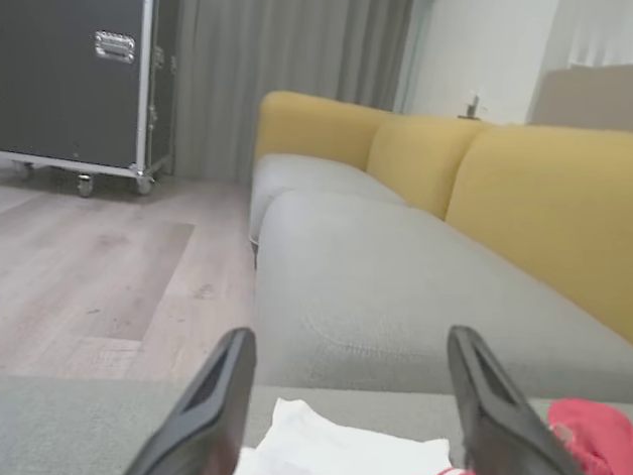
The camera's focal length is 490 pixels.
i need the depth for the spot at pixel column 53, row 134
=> 234.6 cm
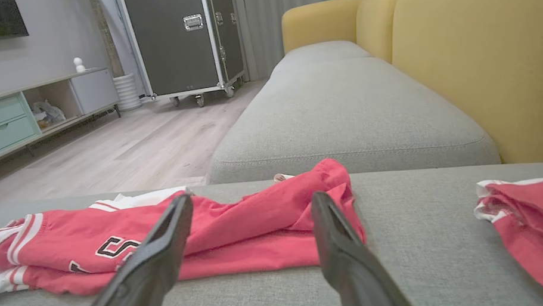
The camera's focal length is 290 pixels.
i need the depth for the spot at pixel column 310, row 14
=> 252.4 cm
